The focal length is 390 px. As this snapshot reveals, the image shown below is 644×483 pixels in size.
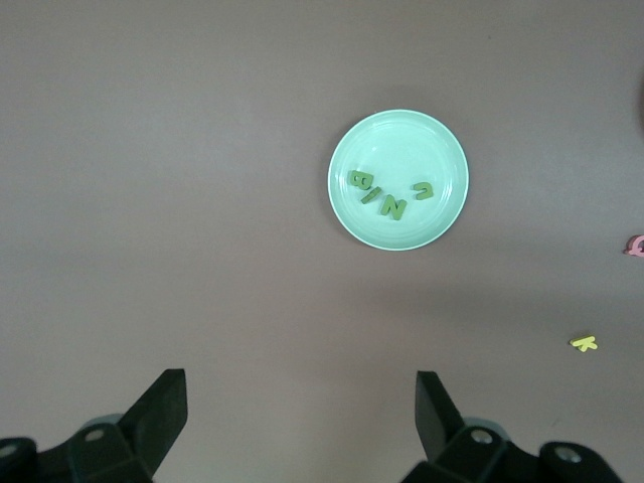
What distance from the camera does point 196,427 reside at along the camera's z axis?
66.4cm

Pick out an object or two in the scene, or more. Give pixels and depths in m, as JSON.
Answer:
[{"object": "green plate", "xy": [432, 141], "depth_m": 0.557}]

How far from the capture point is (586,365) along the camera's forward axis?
61.0 cm

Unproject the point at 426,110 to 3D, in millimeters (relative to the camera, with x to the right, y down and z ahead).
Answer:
(147, -197, 564)

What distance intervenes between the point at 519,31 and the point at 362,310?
46.1 centimetres

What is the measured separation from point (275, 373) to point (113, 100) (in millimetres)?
496

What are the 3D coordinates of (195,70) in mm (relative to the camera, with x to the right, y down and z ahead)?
(-191, -258, 572)

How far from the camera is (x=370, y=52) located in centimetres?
55.6

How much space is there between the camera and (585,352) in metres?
0.607

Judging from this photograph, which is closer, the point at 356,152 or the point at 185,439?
the point at 356,152

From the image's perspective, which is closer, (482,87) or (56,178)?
(482,87)

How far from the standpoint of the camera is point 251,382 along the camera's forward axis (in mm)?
645

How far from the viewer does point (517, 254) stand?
0.589 meters

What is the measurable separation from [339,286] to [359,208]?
0.411 feet

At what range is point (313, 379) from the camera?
2.095ft

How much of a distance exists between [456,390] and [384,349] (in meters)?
0.136

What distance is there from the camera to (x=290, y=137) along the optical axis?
0.580 m

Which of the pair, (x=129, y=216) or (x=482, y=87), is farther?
(x=129, y=216)
